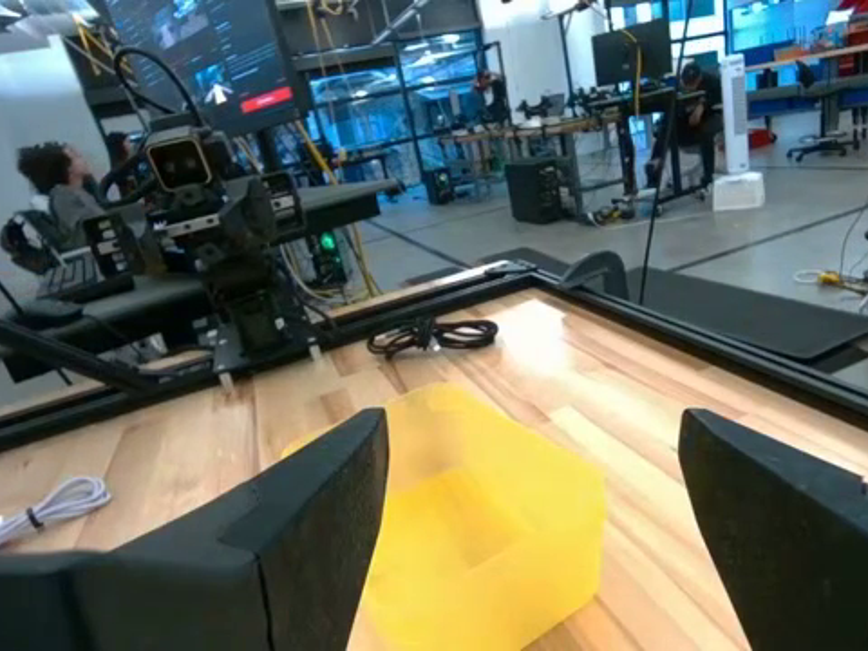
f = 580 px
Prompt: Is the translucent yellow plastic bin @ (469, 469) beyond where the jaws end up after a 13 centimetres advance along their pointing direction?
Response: Yes

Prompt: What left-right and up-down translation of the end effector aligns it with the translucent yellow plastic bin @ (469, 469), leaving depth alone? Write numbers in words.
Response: Left: two centimetres, down: nineteen centimetres

